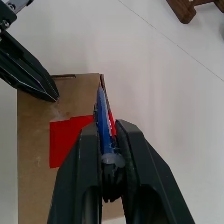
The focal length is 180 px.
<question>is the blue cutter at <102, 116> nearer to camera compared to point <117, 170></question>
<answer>No.</answer>
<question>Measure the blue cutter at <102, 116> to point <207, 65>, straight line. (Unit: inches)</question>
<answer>11.8 inches.</answer>
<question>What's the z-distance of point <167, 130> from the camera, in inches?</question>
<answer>10.2 inches.</answer>
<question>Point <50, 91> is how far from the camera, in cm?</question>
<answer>16.5 centimeters.</answer>
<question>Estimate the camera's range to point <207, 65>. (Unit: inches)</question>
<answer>12.8 inches.</answer>
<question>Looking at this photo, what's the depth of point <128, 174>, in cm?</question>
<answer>6.4 centimeters.</answer>
